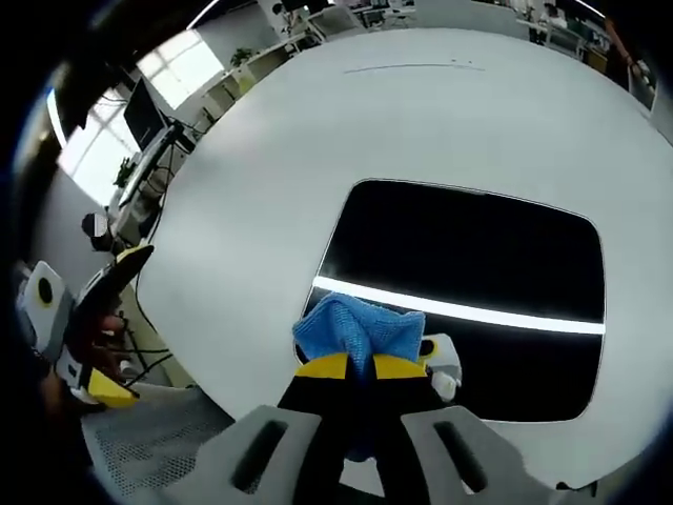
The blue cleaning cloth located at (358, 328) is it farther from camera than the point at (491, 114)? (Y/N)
N
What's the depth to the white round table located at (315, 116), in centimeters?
29.4 centimeters
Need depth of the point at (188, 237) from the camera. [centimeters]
28.0 centimeters
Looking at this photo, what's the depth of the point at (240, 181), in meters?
0.282 meters
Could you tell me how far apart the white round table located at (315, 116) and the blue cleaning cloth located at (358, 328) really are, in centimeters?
32.1 centimeters
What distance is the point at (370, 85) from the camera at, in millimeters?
295 millimeters
